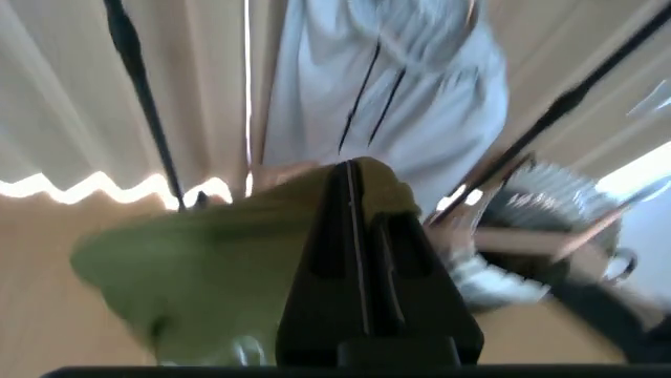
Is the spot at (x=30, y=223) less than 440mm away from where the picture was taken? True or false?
false
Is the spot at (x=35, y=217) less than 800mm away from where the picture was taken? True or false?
false
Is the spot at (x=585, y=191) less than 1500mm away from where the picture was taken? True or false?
true
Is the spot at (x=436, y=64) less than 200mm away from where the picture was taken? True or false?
false
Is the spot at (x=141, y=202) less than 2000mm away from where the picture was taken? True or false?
true
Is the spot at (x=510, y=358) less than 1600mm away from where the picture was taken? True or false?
true
